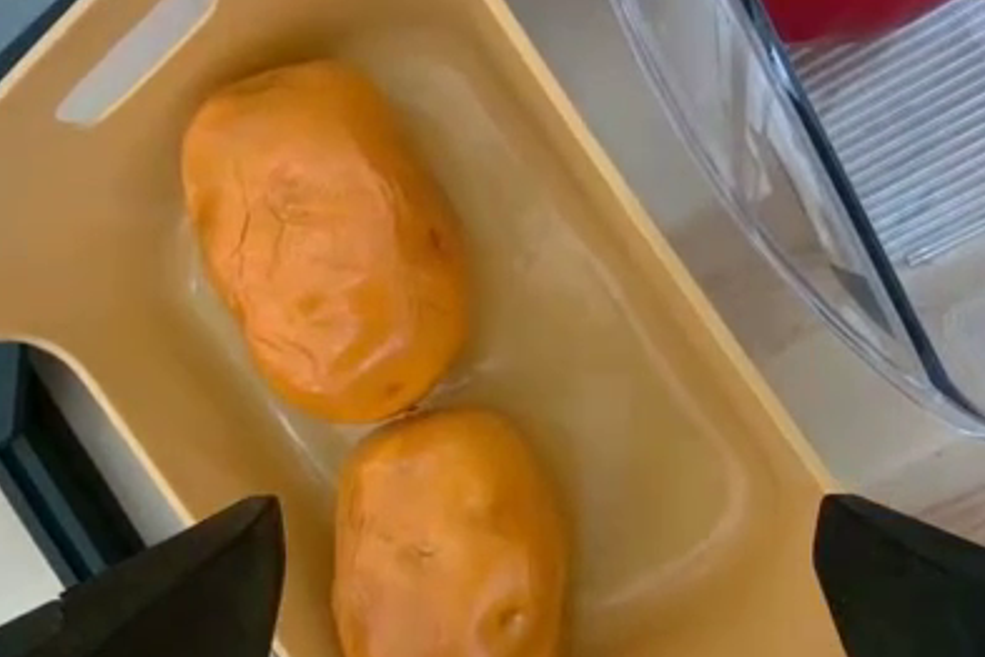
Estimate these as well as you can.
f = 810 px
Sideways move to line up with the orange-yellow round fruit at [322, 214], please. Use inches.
left by 1.8 in

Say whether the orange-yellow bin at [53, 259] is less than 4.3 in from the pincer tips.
no

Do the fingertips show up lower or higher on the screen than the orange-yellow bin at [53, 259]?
lower

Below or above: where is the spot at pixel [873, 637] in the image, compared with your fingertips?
below

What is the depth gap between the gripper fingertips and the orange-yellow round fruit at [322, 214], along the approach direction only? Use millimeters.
87 mm

